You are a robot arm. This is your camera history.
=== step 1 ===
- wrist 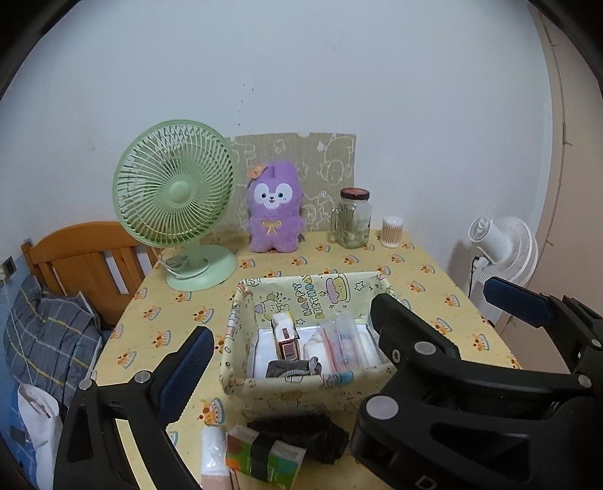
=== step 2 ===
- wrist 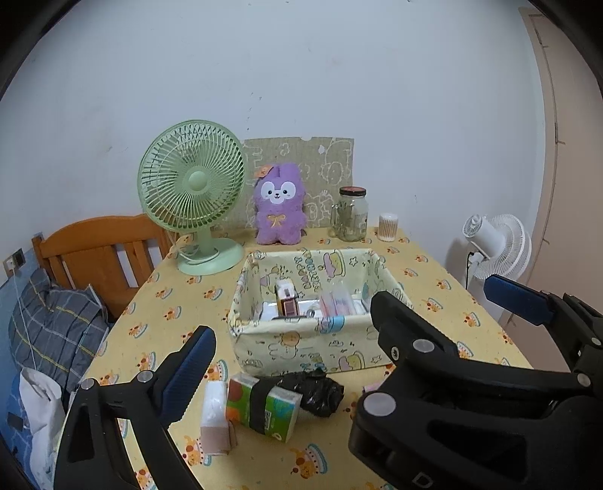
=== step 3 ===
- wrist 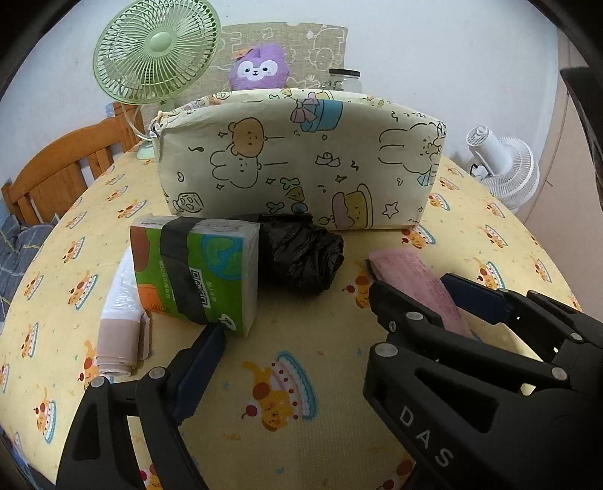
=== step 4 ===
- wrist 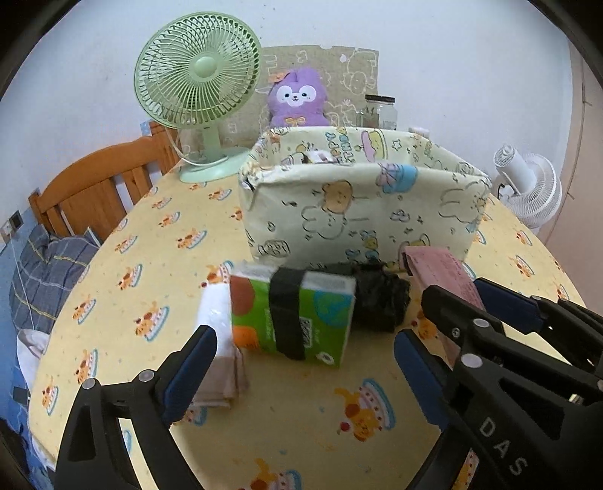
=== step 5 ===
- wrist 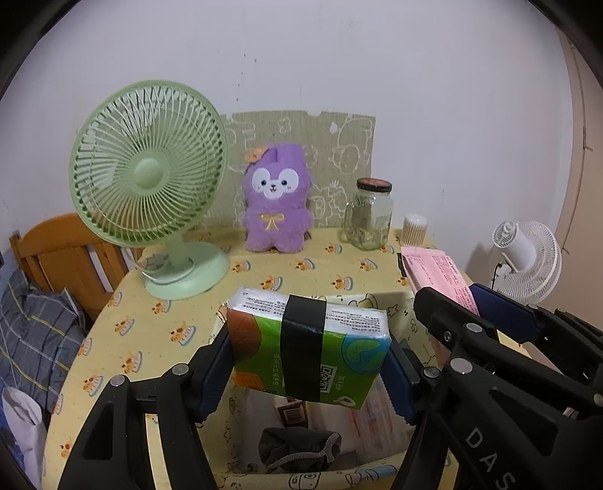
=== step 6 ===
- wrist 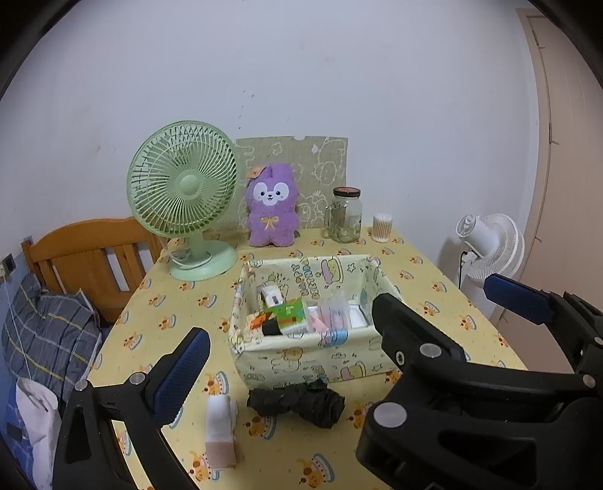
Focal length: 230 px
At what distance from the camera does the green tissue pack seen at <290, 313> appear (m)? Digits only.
0.238
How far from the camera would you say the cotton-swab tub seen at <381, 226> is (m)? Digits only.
0.612
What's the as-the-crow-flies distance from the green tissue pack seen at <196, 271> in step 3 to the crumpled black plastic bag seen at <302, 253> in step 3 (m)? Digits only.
0.056
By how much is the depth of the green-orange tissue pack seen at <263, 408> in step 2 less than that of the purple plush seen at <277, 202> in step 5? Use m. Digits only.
0.234
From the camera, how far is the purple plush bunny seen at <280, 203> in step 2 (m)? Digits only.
0.577
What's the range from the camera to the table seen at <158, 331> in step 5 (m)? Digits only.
0.279
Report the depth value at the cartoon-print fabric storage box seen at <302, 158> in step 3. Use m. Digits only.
0.130
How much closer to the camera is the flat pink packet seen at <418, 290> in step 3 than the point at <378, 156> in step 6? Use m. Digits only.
0.493
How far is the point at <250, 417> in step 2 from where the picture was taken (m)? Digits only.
0.190
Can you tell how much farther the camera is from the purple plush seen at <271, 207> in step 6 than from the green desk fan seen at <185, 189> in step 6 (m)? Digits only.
0.229
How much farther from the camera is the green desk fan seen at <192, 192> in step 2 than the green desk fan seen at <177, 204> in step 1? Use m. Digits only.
0.053
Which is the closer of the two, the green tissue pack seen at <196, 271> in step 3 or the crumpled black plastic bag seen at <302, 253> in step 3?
green tissue pack
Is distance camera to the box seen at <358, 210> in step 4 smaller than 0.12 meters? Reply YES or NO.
NO
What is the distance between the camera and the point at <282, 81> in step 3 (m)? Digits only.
0.403
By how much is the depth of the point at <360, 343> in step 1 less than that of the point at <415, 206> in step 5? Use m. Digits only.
0.297
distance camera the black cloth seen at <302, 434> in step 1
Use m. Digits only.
0.180
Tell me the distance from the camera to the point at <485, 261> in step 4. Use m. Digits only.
0.204
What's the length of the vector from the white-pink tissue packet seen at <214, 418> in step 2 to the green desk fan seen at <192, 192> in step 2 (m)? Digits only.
0.350
